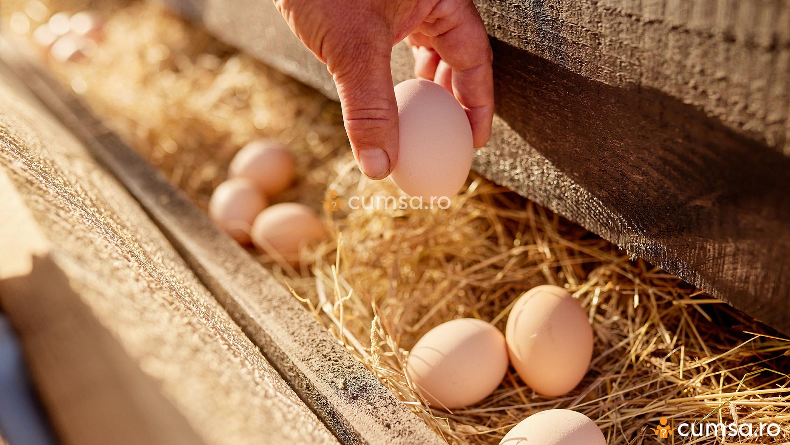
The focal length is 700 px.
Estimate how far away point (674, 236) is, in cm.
30.4
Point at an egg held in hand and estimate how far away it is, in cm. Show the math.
Position in the image: (431, 141)
Edges: (424, 79), (437, 198)
Span in pixels = √((437 - 424)² + (198 - 79)²) = 120 px
Actual span ≈ 5.6 cm
Depth = focal length · actual span / span in pixels = 700 · 5.6 / 120 = 32.7 cm
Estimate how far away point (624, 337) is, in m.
0.380
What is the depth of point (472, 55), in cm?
33.4
